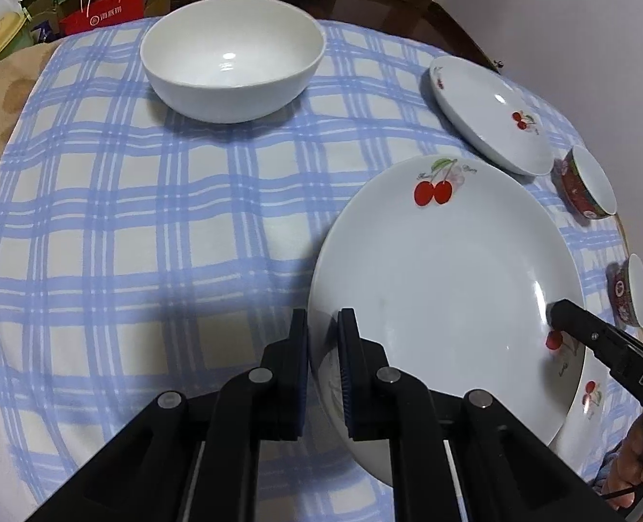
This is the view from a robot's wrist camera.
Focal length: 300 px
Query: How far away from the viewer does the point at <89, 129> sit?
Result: 5.9 inches
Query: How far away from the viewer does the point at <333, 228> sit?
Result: 4.8 inches
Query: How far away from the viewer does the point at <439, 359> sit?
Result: 5.7 inches
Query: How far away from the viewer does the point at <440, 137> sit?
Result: 9.1 inches
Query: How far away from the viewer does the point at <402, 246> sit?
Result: 5.9 inches
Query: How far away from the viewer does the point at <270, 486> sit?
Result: 5.2 inches
